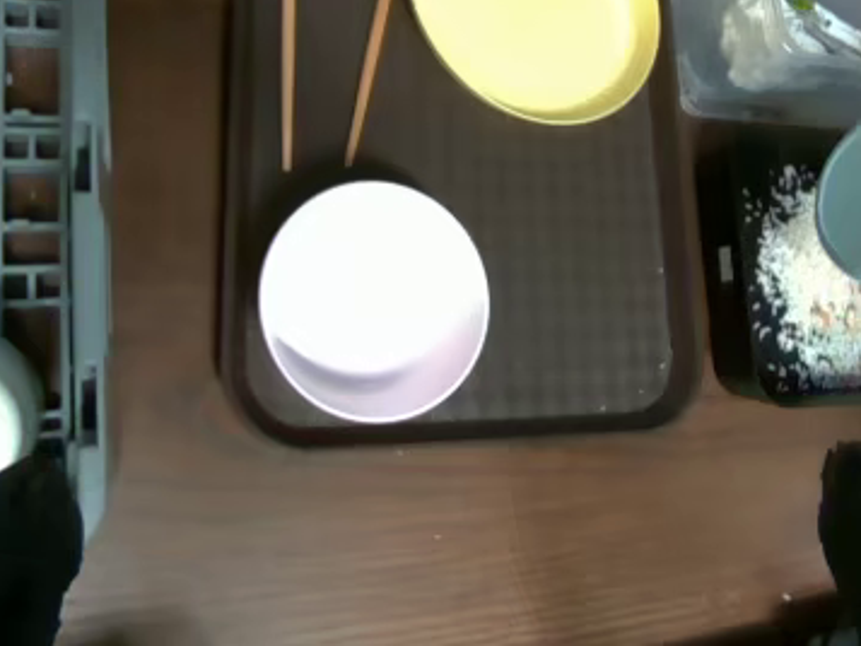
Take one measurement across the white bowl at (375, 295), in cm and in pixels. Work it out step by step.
True size: about 12.0 cm
Edge pixels: (321, 196), (427, 408)
Size in pixels = sqrt((427 - 321)^2 + (408 - 196)^2) = 237 px
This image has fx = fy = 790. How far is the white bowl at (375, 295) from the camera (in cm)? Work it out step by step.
Distance from the camera = focal length * true size / size in pixels = 790 * 12.0 / 237 = 40.0 cm
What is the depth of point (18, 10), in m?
0.385
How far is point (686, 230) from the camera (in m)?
0.533
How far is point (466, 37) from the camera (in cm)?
49.3
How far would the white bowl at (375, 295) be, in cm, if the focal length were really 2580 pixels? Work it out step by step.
Distance from the camera = focal length * true size / size in pixels = 2580 * 12.0 / 237 = 130.6 cm
